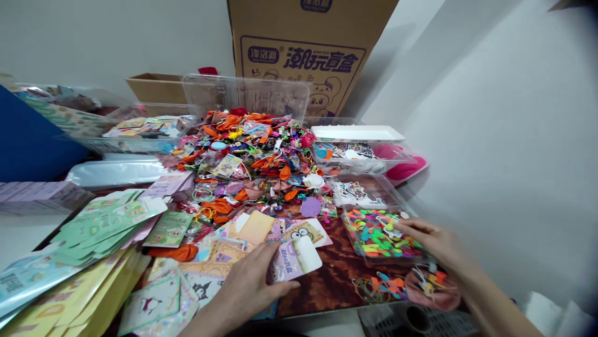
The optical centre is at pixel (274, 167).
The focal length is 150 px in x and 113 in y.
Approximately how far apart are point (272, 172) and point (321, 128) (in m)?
0.370

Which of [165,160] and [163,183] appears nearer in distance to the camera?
[163,183]

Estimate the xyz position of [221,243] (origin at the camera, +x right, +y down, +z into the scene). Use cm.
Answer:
(-11.9, 22.8, 33.3)

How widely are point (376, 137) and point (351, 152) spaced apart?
0.519ft

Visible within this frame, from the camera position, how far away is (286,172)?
442 millimetres

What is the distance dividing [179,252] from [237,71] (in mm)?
775

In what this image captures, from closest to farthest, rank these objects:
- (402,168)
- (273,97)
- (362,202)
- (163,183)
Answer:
1. (163,183)
2. (362,202)
3. (273,97)
4. (402,168)

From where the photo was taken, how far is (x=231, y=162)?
0.464 m

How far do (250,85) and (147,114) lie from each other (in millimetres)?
615

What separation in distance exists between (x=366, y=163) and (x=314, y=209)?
0.311m

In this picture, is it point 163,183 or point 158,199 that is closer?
point 158,199

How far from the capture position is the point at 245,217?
0.377 metres

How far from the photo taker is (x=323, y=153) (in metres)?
0.547

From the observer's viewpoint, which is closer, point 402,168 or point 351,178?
point 351,178

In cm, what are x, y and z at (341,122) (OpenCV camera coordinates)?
(37.1, -32.8, 80.7)

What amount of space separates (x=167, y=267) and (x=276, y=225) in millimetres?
249

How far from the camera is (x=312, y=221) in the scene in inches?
16.20

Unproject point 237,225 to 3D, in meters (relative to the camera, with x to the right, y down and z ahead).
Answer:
(-0.090, 0.191, 0.365)

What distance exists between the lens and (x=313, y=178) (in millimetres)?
492

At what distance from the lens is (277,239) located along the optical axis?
0.358 meters

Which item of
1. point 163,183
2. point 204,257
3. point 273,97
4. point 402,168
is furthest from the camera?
point 402,168

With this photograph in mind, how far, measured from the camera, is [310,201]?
0.458 metres

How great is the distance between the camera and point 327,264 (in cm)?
33.4
